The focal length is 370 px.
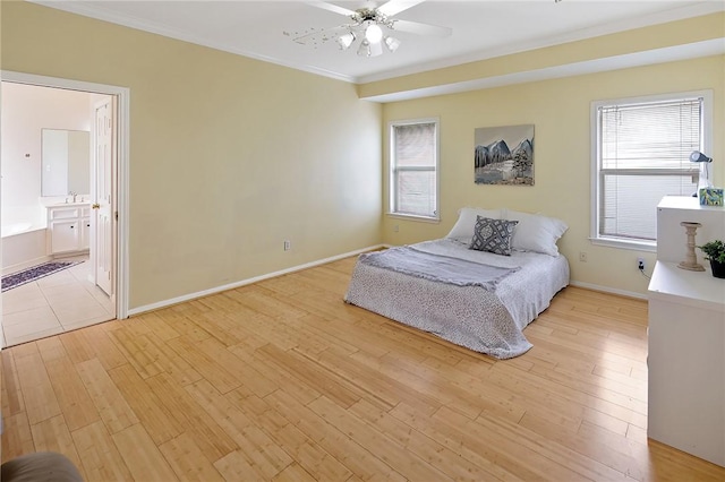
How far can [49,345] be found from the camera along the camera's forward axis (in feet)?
9.75

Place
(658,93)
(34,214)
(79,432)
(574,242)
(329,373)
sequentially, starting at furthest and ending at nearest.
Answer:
(34,214)
(574,242)
(658,93)
(329,373)
(79,432)

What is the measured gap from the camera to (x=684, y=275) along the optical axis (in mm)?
2100

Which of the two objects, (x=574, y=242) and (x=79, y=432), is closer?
(x=79, y=432)

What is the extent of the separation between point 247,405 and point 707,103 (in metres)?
4.63

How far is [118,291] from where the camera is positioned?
350 cm

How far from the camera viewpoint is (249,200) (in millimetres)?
4473

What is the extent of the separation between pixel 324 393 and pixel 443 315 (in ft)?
4.00

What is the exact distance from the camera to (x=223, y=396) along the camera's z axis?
2293mm

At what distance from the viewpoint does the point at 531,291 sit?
334cm

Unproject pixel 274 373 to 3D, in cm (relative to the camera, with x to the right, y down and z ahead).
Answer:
(-60, 91, 255)

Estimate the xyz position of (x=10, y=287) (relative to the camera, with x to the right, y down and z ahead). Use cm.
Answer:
(-408, 54, 433)

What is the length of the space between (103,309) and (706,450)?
4.66 m

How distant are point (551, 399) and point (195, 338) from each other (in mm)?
2648

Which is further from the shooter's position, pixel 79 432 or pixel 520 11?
pixel 520 11

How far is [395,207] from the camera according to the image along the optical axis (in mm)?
6324

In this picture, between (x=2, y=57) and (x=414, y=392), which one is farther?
(x=2, y=57)

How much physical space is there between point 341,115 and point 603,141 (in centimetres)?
333

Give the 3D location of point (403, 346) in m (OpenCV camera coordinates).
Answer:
(0.33, 0.83, 2.94)

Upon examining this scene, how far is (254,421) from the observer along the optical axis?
6.77ft

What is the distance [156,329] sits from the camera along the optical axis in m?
3.27

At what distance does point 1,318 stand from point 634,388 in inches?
200

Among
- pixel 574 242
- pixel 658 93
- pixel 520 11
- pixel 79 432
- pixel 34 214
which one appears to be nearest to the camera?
pixel 79 432
